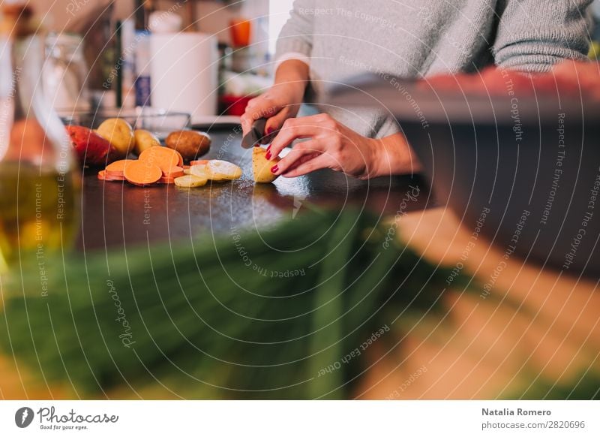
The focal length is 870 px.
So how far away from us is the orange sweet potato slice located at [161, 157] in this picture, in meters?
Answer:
1.52 meters.
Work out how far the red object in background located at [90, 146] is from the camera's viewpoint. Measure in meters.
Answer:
Somewhere near 1.51 meters.
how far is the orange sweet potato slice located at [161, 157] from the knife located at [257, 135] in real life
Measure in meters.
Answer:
The distance is about 0.17 meters.
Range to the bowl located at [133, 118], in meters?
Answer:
Roughly 1.58 meters.
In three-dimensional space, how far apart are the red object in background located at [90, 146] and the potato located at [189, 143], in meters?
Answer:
About 0.17 meters apart.
